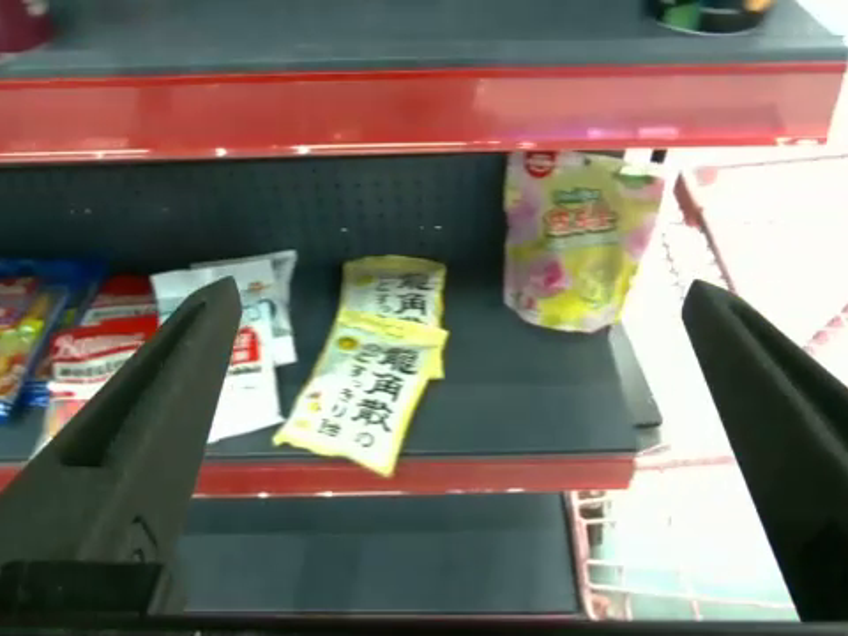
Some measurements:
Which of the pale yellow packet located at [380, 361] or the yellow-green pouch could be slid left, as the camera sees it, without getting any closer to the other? the pale yellow packet
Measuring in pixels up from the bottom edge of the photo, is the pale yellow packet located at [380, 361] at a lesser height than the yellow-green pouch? yes
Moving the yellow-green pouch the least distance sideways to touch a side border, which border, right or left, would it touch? right
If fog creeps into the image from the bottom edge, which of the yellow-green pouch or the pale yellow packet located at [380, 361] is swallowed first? the pale yellow packet
